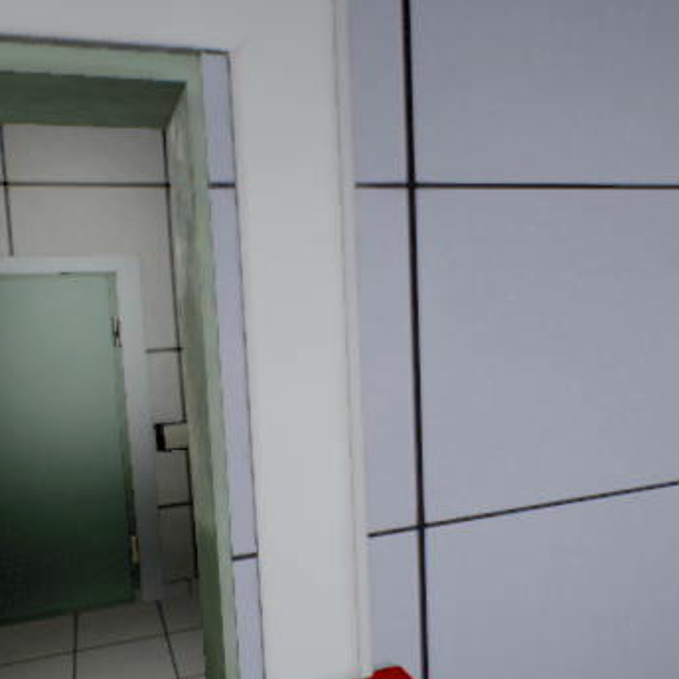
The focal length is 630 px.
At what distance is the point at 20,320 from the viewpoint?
3.55 m

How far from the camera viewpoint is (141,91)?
82cm

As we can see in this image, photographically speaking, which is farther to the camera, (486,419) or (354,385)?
(486,419)

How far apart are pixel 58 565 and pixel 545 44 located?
379 cm

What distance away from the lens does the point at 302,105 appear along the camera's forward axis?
836 millimetres

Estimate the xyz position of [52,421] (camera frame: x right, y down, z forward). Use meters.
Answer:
(-1.73, 0.50, 3.62)

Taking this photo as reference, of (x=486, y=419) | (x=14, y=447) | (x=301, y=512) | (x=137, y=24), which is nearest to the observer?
(x=137, y=24)

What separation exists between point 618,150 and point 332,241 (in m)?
0.50

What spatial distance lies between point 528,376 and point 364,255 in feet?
1.06

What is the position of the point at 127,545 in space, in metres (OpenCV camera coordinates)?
(-1.35, 1.31, 3.79)

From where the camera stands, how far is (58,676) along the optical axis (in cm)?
298

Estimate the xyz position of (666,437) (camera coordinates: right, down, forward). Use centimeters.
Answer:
(54, 17, 110)

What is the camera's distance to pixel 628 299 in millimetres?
1064

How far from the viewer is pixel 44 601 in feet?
11.8

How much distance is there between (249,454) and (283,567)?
0.53ft

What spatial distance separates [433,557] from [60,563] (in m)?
3.44

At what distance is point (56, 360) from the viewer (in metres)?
3.63

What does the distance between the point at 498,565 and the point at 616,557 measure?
0.23 metres

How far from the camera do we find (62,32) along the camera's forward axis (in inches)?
28.5

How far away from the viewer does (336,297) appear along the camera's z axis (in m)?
0.86

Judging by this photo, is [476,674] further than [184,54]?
Yes

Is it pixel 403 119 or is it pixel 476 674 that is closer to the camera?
pixel 403 119

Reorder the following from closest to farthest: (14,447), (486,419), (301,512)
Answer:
(301,512), (486,419), (14,447)
